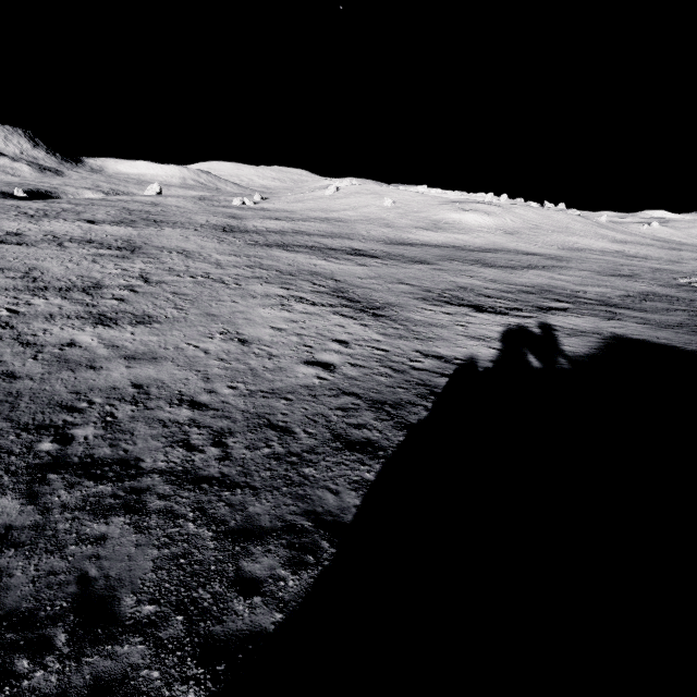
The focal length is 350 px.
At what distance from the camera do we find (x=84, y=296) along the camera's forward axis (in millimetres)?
21672

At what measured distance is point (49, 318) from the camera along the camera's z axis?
18.1 m

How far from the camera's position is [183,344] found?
16594 millimetres

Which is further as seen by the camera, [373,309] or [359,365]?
[373,309]

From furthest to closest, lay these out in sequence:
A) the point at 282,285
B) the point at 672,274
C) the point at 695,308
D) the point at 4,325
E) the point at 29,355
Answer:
the point at 672,274 > the point at 695,308 > the point at 282,285 > the point at 4,325 > the point at 29,355

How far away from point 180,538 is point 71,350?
12646mm

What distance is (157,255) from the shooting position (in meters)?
34.7

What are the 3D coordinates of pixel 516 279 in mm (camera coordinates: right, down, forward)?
(18845, -7745, 39031)

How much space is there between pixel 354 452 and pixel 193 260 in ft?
100

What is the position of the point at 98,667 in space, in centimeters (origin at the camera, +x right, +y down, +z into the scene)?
(-341, 435, 476)

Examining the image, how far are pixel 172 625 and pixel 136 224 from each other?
61768 mm

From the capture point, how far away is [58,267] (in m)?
27.5

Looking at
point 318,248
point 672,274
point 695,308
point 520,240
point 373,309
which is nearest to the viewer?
point 373,309

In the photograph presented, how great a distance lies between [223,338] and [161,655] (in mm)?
14155

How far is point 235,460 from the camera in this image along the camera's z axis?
9.38m

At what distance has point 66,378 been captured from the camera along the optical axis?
13.0 m

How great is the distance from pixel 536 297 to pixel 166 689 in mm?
34420

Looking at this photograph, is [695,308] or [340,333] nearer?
[340,333]

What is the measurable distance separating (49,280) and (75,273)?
2.23 metres

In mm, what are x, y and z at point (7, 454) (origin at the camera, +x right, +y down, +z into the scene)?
(-8986, 2795, 9172)

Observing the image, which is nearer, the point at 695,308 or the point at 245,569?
the point at 245,569

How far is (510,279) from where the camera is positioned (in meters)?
38.7

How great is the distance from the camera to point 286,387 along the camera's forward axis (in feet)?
44.6
